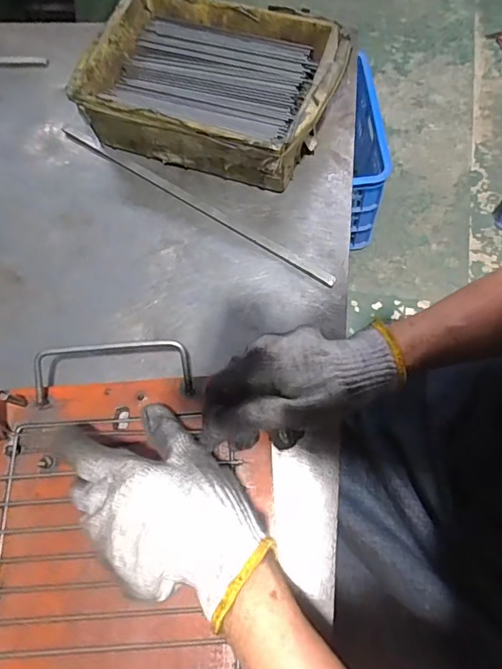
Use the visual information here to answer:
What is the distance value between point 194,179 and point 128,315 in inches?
6.54

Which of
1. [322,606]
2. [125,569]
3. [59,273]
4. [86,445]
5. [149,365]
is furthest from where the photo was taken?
[59,273]

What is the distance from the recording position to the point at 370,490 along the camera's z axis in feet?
1.697

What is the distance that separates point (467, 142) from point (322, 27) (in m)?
1.036

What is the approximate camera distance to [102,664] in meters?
0.346

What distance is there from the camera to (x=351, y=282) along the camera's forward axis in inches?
46.59

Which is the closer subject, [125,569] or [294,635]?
[294,635]

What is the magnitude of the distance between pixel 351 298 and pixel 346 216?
0.739 meters

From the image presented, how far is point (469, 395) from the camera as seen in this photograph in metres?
0.452

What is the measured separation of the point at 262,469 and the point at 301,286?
17.2 centimetres

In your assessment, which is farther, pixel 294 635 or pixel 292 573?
pixel 292 573

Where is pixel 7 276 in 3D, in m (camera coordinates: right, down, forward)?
(-0.247, -0.060, 0.473)

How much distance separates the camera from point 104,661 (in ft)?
1.138

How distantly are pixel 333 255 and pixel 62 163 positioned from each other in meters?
0.323

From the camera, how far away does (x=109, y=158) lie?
19.92 inches

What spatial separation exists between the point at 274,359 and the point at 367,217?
874mm

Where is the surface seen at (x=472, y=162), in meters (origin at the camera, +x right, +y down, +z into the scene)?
(0.641, -0.497, 1.269)

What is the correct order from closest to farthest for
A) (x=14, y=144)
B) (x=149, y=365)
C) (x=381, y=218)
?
1. (x=149, y=365)
2. (x=14, y=144)
3. (x=381, y=218)

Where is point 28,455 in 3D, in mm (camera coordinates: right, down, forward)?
(-185, 100, 397)

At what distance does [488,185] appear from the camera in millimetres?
1240

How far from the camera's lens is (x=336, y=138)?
1.620 feet

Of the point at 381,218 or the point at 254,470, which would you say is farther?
the point at 381,218

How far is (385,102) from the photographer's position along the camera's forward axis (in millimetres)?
1388
